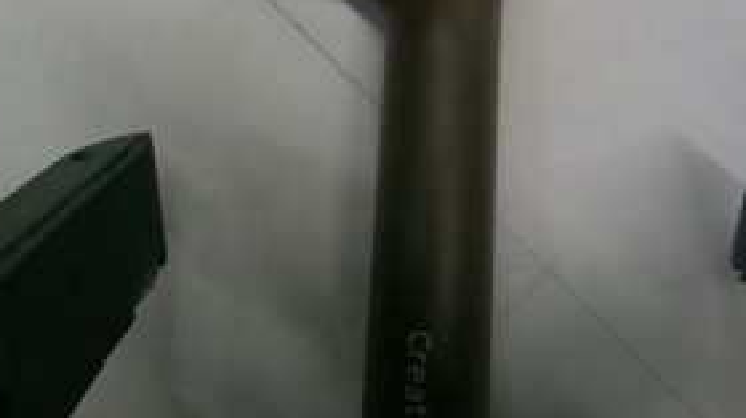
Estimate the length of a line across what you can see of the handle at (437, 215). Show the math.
Actual span ≈ 1.7 cm
Edge pixels: (377, 214), (491, 217)
Span in pixels = √((491 − 377)² + (217 − 214)²) = 114 px
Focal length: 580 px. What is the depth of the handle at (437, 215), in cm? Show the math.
Depth = focal length × actual span ÷ span in pixels = 580 × 1.7 ÷ 114 = 8.6 cm
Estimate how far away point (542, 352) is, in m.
0.099
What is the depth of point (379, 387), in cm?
8.1
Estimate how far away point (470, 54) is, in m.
0.090
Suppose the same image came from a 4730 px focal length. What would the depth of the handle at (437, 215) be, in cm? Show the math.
Depth = focal length × actual span ÷ span in pixels = 4730 × 1.7 ÷ 114 = 70.5 cm
